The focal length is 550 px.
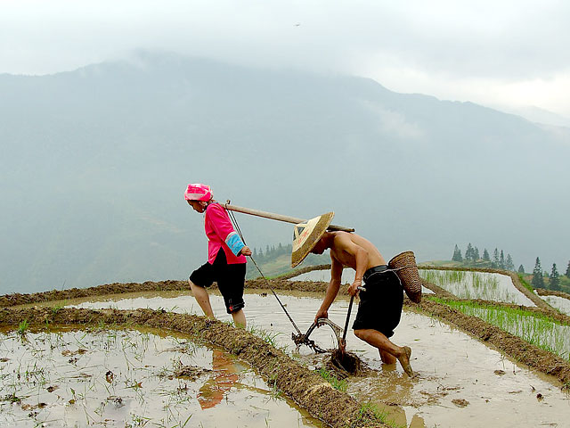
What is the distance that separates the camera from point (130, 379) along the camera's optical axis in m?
4.57

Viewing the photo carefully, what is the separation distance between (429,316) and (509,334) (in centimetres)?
158

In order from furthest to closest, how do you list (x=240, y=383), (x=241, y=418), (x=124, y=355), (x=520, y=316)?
(x=520, y=316) > (x=124, y=355) > (x=240, y=383) > (x=241, y=418)

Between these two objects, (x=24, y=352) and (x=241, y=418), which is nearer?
(x=241, y=418)

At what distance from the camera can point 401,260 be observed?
4871 millimetres

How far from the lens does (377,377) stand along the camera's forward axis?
472 cm

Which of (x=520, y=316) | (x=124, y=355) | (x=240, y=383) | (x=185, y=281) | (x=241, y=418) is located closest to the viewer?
(x=241, y=418)

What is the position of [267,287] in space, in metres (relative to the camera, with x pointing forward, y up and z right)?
(10.05, -1.34, -0.32)

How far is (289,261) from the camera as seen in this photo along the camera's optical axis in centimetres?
2908

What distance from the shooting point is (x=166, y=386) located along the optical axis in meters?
4.37

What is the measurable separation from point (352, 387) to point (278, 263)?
27402 millimetres

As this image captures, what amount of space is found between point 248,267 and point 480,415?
121 feet

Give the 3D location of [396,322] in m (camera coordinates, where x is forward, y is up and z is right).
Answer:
(4.73, -0.93, 0.96)

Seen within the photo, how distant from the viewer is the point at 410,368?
4676 millimetres

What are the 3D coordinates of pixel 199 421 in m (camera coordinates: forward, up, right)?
(3.71, -1.40, -0.57)

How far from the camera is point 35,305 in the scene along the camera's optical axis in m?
8.79

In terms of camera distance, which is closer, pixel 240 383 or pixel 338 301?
pixel 240 383

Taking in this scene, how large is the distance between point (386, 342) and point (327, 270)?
7608 mm

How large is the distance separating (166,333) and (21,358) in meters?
1.51

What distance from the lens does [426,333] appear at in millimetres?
6473

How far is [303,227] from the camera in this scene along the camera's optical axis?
16.0 ft

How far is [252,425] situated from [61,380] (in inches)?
73.6

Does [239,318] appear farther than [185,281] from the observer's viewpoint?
No
